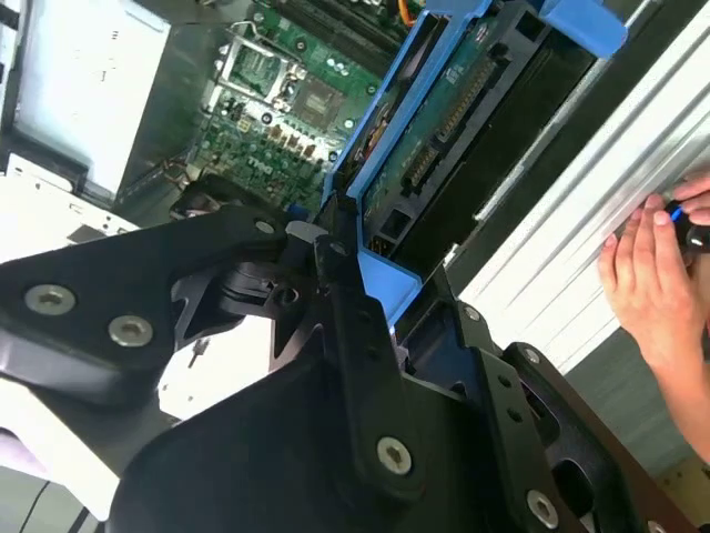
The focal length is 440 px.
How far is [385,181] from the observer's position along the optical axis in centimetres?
13.7

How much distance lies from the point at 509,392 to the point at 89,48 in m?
0.320

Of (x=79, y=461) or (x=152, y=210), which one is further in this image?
(x=152, y=210)

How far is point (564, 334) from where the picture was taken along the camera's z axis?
21.89 inches

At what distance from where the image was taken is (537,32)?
0.328 feet

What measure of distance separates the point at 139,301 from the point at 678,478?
237.2 cm

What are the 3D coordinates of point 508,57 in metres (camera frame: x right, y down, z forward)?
(0.037, -0.049, 0.103)

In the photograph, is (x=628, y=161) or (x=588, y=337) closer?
(x=628, y=161)

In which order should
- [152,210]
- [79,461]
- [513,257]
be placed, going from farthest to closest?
[513,257], [152,210], [79,461]

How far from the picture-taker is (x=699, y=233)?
1.389 feet

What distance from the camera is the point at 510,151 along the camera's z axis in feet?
0.367

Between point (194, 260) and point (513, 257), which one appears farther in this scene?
point (513, 257)

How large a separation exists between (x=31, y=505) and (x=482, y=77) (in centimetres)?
150.8

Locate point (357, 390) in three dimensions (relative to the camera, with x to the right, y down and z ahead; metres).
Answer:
(0.001, 0.020, 0.070)

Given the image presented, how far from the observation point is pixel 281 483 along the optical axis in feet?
0.198

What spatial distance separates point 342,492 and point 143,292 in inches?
1.79

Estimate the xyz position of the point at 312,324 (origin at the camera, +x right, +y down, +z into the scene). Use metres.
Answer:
(-0.009, 0.013, 0.095)

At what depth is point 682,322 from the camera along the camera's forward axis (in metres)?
0.468

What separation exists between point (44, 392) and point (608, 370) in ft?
6.210

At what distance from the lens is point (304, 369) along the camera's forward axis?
8.0cm

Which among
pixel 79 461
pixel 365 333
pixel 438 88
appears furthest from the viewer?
pixel 438 88

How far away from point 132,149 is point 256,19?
0.556 ft

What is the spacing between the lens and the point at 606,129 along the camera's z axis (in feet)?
1.422
